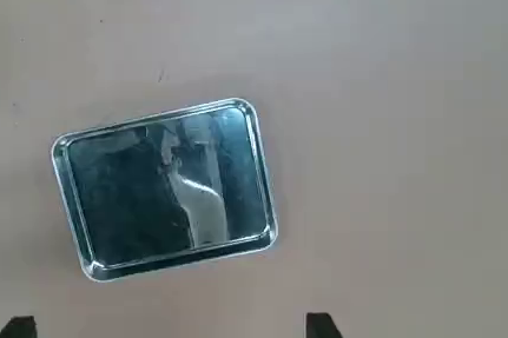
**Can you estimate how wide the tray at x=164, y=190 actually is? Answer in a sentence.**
I'd put it at 26.9 centimeters.

